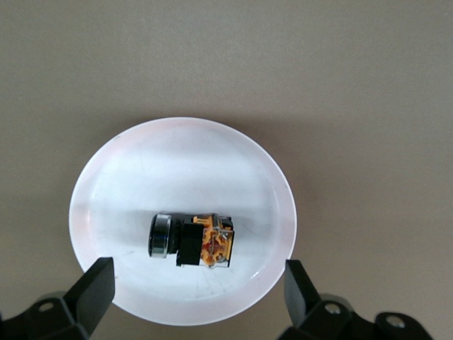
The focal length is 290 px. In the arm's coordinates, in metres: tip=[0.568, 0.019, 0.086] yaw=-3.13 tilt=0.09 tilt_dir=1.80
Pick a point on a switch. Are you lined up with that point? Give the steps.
Switch: pixel (192, 240)
Where the gripper would land: (205, 208)
Error right in the picture ≈ -0.009 m
Error up in the picture ≈ -0.015 m
Picture right, in the arm's axes = (cos(yaw), sin(yaw)) = (cos(-3.13), sin(-3.13)) = (-1.000, -0.012)
Picture up, in the arm's axes = (-sin(yaw), cos(yaw)) = (0.012, -1.000)
Move = error right × picture right + error up × picture up = -0.009 × (-1.000, -0.012) + (-0.015) × (0.012, -1.000) = (0.009, 0.015) m
Goal = tip + move = (0.568, 0.019) + (0.009, 0.015) = (0.577, 0.034) m
Distance to move = √(0.009² + 0.015²) = 0.017 m
Lined up (within 0.02 m)? 0.017 < 0.02, so yes
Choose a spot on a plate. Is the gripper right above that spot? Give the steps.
Plate: pixel (182, 167)
Where the gripper would land: (205, 208)
Error right in the picture ≈ -0.019 m
Error up in the picture ≈ 0.038 m
Picture right, in the arm's axes = (cos(yaw), sin(yaw)) = (cos(-3.13), sin(-3.13)) = (-1.000, -0.012)
Picture up, in the arm's axes = (-sin(yaw), cos(yaw)) = (0.012, -1.000)
Move = error right × picture right + error up × picture up = -0.019 × (-1.000, -0.012) + 0.038 × (0.012, -1.000) = (0.019, -0.038) m
Goal = tip + move = (0.568, 0.019) + (0.019, -0.038) = (0.587, -0.019) m
Distance to move = √(0.019² + (-0.038)²) = 0.042 m
Lined up (within 0.02 m)? 0.042 ≥ 0.02, so no
